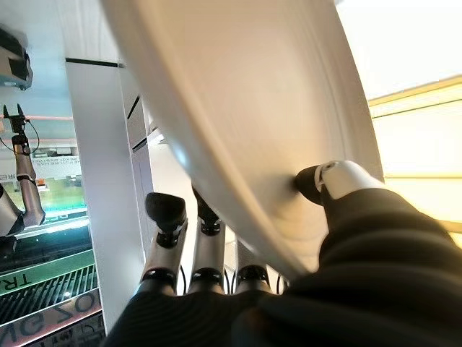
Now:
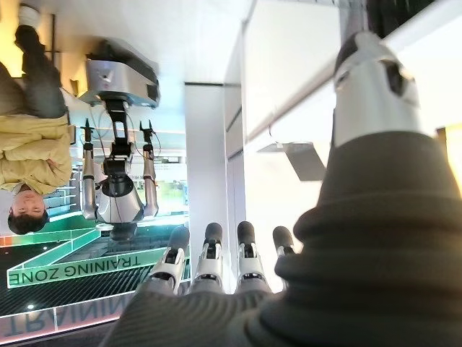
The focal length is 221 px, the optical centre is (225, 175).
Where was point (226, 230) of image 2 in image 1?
[138, 225]
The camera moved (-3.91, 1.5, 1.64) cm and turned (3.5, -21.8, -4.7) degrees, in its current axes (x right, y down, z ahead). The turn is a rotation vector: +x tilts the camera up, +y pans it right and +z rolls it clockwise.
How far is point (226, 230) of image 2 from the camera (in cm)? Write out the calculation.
Match in image 1: (138, 225)
Lens distortion: small
Without the rotation = (138, 225) rotated by (-3.5, 21.8, 4.7) degrees = (222, 232)
Parallax in x = 222 - 226 = -4 px, too small to triangulate
Depth by eye ≈ 191.1 cm
